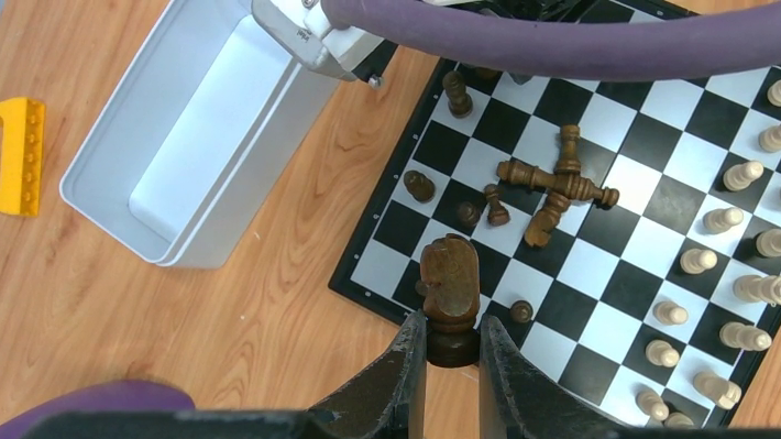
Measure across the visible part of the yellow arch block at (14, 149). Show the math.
Real span ≈ 9.3 cm
Edges: (14, 98), (14, 213)
Apparent span = 213 - 98 = 115 px
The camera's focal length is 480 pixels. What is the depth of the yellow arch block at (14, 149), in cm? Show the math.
Distance = focal length * real span / apparent span = 480 * 9.3 / 115 = 38.8 cm
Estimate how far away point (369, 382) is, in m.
0.091
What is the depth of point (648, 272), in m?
0.314
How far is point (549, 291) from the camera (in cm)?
32.2
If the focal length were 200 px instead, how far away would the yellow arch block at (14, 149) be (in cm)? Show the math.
Distance = focal length * real span / apparent span = 200 * 9.3 / 115 = 16.2 cm
